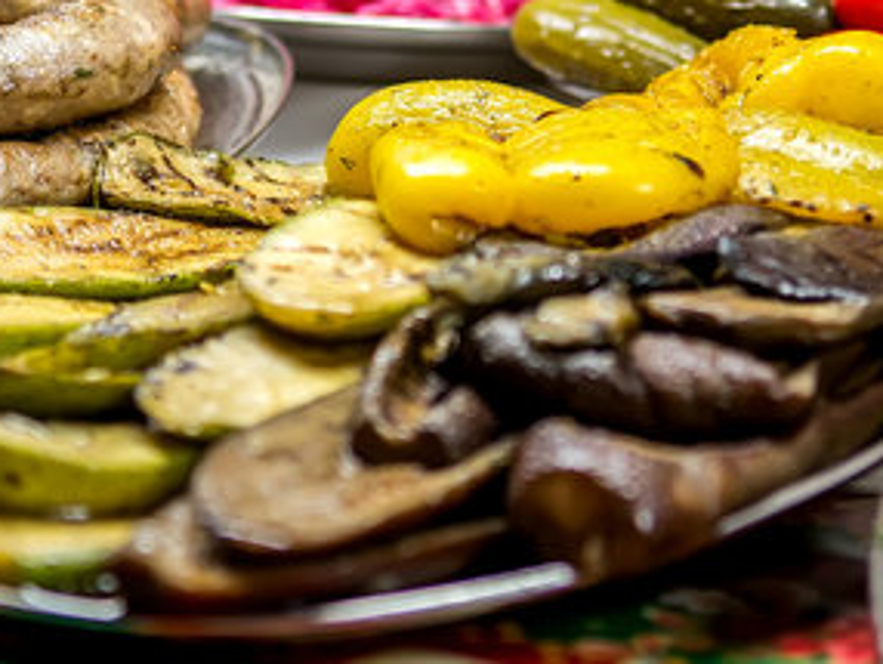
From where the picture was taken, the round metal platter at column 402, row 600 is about 0.62 meters away.
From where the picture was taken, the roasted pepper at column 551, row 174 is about 0.73 meters away.
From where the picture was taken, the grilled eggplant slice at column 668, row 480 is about 0.62 meters away.
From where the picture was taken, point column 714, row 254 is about 0.71 meters away.
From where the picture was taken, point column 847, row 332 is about 0.67 meters away.
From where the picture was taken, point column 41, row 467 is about 0.66 meters away.
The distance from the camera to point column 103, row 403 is 0.70 meters.
